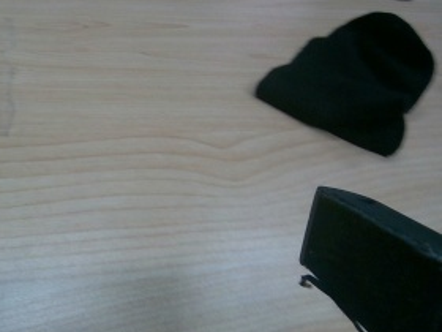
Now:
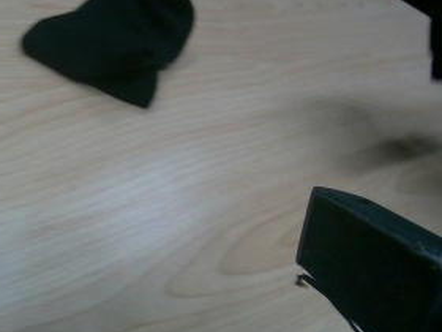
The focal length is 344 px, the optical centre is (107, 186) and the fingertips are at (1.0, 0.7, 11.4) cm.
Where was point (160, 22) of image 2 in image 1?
[388, 77]
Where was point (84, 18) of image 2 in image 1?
[308, 69]
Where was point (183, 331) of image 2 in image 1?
out of view
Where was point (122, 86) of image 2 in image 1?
[364, 134]
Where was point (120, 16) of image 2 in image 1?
[343, 68]
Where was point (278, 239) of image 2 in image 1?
out of view
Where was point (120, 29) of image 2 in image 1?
[347, 80]
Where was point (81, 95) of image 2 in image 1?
[319, 138]
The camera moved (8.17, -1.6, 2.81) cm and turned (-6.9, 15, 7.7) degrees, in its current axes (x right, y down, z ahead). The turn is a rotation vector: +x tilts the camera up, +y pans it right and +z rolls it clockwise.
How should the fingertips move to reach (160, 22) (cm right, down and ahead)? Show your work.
Match in image 1: (388, 77)
Lens distortion: small
With the camera's turn undone = (388, 77) rotated by (6.9, -15, -7.7) degrees = (254, 22)
Parallax in x = 254 - 160 = 94 px
Pixels from centre = 254 - 107 = 147 px
Depth = (focal length · move right - pixels from centre · move ahead) / parallax = (344 · 8.17 - 147 · 2.81) / 94 = (2810.48 - 413.07) / 94 = 2397.41 / 94 = 25.5 cm
Right of the camera = (x - centre x) · depth / focal length = (160 - 107) · 25.5 / 344 = 3.9 cm
Down from the camera = (y - centre y) · depth / focal length = (22 - 186) · 25.5 / 344 = -12.2 cm
Offset = (right, down, depth) - fingertips = (3.9, -12.2, 25.5) - (1.0, 0.7, 11.4) = (2.9, -12.9, 14.1) cm
Between the fingers? no
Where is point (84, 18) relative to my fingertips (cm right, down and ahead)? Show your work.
Match in image 1: (308, 69)
Lens distortion: small
With the camera's turn undone = (308, 69) rotated by (6.9, -15, -7.7) degrees = (190, 16)
Parallax in x = 190 - 84 = 106 px
Pixels from centre = 190 - 107 = 83 px
Depth = (focal length · move right - pixels from centre · move ahead) / parallax = (344 · 8.17 - 83 · 2.81) / 106 = (2810.48 - 233.23) / 106 = 2577.25 / 106 = 24.3 cm
Right of the camera = (x - centre x) · depth / focal length = (84 - 107) · 24.3 / 344 = -1.6 cm
Down from the camera = (y - centre y) · depth / focal length = (18 - 186) · 24.3 / 344 = -11.9 cm
Offset = (right, down, depth) - fingertips = (-1.6, -11.9, 24.3) - (1.0, 0.7, 11.4) = (-2.6, -12.6, 12.9) cm
Between the fingers? no
